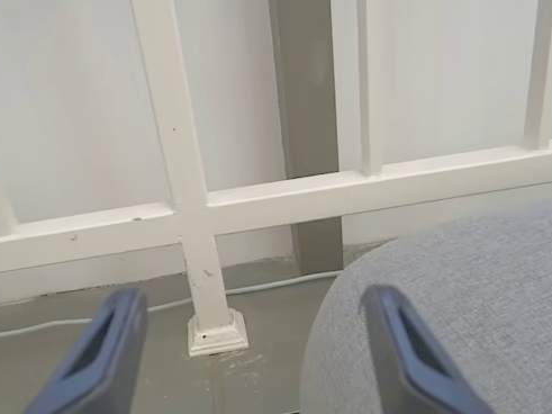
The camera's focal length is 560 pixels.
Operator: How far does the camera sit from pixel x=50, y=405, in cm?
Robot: approximately 7.6 centimeters
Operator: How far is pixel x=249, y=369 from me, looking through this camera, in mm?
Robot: approximately 620 millimeters
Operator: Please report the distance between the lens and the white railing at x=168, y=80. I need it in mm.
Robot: approximately 544 millimeters
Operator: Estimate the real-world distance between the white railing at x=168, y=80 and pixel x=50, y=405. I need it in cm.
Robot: approximately 49.7 centimeters
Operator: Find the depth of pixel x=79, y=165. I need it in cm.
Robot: approximately 81.8 centimeters
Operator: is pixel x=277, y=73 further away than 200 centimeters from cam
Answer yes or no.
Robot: no
